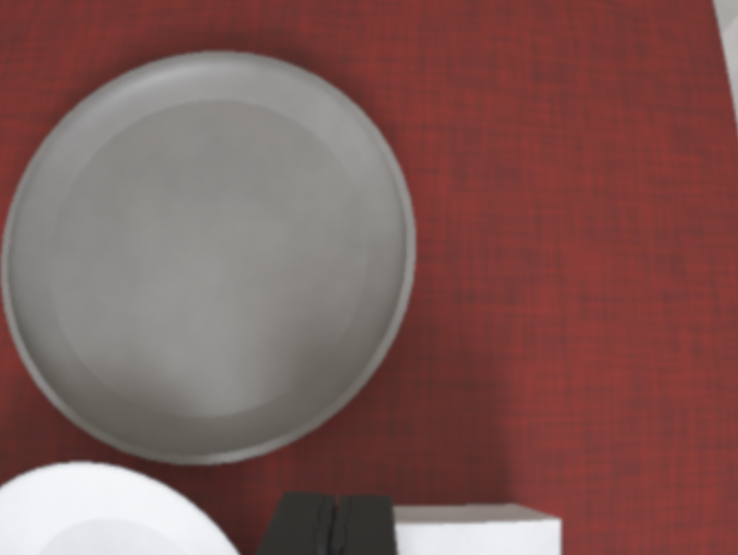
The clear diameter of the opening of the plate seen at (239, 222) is 178 millimetres.
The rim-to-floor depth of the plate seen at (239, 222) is 12 millimetres.
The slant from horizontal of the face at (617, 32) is 0°.
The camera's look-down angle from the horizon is 76°.
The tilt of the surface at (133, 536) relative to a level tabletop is 1°.
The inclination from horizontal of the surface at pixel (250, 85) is 28°.
